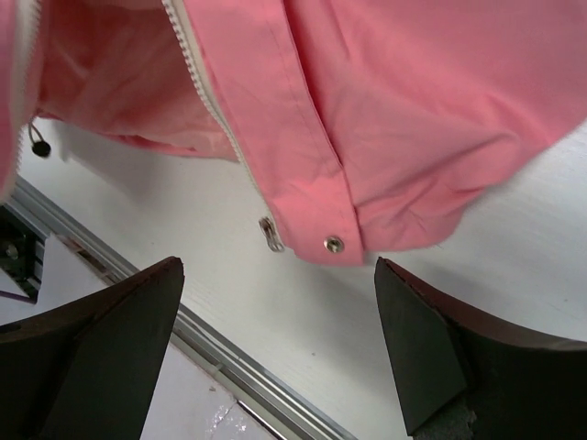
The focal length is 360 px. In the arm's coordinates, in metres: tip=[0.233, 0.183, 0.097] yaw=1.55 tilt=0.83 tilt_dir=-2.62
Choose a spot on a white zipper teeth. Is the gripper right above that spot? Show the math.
White zipper teeth: pixel (174, 14)
Going straight down, the gripper lands at: (332, 237)
Offset right in the picture ≈ -0.040 m
Offset up in the picture ≈ 0.099 m
Picture right, in the arm's axes = (cos(yaw), sin(yaw)) = (cos(1.55), sin(1.55)) = (0.021, 1.000)
Picture up, in the arm's axes = (-sin(yaw), cos(yaw)) = (-1.000, 0.021)
Move = offset right · picture right + offset up · picture up = -0.040 · (0.021, 1.000) + 0.099 · (-1.000, 0.021) = (-0.100, -0.038) m
Target = tip + move = (0.233, 0.183) + (-0.100, -0.038) = (0.133, 0.145) m
Length of the move = √((-0.100)² + (-0.038)²) = 0.107 m
Lined up (within 0.02 m)? 0.107 ≥ 0.02, so no
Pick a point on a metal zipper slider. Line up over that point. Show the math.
Metal zipper slider: pixel (263, 220)
Going straight down, the gripper lands at: (332, 237)
Offset right in the picture ≈ -0.063 m
Offset up in the picture ≈ -0.001 m
Picture right, in the arm's axes = (cos(yaw), sin(yaw)) = (cos(1.55), sin(1.55)) = (0.021, 1.000)
Picture up, in the arm's axes = (-sin(yaw), cos(yaw)) = (-1.000, 0.021)
Move = offset right · picture right + offset up · picture up = -0.063 · (0.021, 1.000) + (-0.001) · (-1.000, 0.021) = (0.000, -0.063) m
Target = tip + move = (0.233, 0.183) + (0.000, -0.063) = (0.233, 0.120) m
Length of the move = √(0.000² + (-0.063)²) = 0.063 m
Lined up before moving (within 0.02 m)? 0.063 ≥ 0.02, so no
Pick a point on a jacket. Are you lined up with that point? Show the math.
Jacket: pixel (371, 115)
Going straight down, the gripper lands at: (332, 237)
Offset right in the picture ≈ 0.025 m
Offset up in the picture ≈ 0.063 m
Picture right, in the arm's axes = (cos(yaw), sin(yaw)) = (cos(1.55), sin(1.55)) = (0.021, 1.000)
Picture up, in the arm's axes = (-sin(yaw), cos(yaw)) = (-1.000, 0.021)
Move = offset right · picture right + offset up · picture up = 0.025 · (0.021, 1.000) + 0.063 · (-1.000, 0.021) = (-0.062, 0.026) m
Target = tip + move = (0.233, 0.183) + (-0.062, 0.026) = (0.171, 0.209) m
Length of the move = √((-0.062)² + 0.026²) = 0.067 m
Lined up (within 0.02 m)? 0.067 ≥ 0.02, so no
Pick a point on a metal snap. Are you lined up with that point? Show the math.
Metal snap: pixel (333, 243)
Going straight down, the gripper lands at: (332, 237)
Offset right in the picture ≈ 0.000 m
Offset up in the picture ≈ -0.003 m
Picture right, in the arm's axes = (cos(yaw), sin(yaw)) = (cos(1.55), sin(1.55)) = (0.021, 1.000)
Picture up, in the arm's axes = (-sin(yaw), cos(yaw)) = (-1.000, 0.021)
Move = offset right · picture right + offset up · picture up = 0.000 · (0.021, 1.000) + (-0.003) · (-1.000, 0.021) = (0.003, 0.000) m
Target = tip + move = (0.233, 0.183) + (0.003, 0.000) = (0.236, 0.183) m
Length of the move = √(0.003² + 0.000²) = 0.003 m
Lined up (within 0.02 m)? 0.003 < 0.02, so yes
